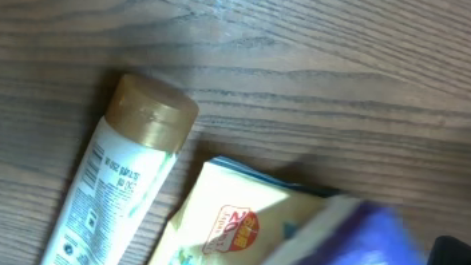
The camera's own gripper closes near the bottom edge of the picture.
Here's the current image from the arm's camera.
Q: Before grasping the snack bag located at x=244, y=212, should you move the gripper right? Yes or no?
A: yes
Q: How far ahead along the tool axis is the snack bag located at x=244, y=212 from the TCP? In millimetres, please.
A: 152 millimetres from the fingertips.
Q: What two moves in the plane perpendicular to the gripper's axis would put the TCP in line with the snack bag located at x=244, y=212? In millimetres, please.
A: It's 35 millimetres to the right and 113 millimetres down.
